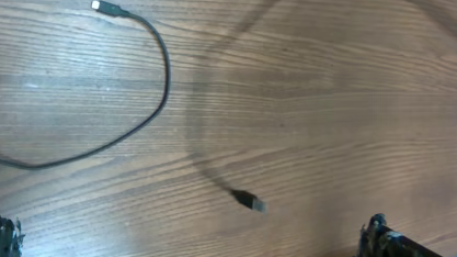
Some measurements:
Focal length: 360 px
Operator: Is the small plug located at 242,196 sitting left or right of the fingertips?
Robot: Right
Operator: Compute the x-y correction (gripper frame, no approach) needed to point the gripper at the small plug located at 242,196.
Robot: 6.8 cm right / 25.3 cm down
